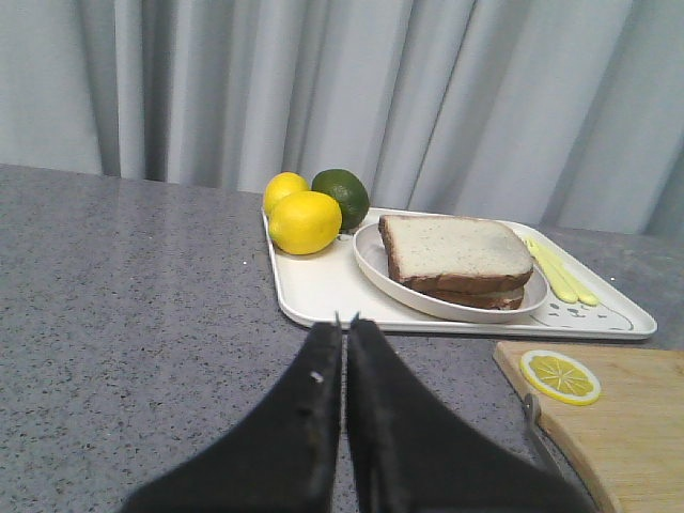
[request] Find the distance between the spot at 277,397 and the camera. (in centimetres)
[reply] 8.5 cm
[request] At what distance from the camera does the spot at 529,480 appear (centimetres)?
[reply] 6.2 cm
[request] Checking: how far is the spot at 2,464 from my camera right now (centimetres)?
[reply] 26.5 cm
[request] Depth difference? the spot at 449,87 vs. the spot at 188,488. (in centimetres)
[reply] 63.4 cm
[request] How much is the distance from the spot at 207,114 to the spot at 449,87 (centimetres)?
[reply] 31.7 cm
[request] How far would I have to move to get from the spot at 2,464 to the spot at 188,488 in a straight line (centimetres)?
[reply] 27.1 cm
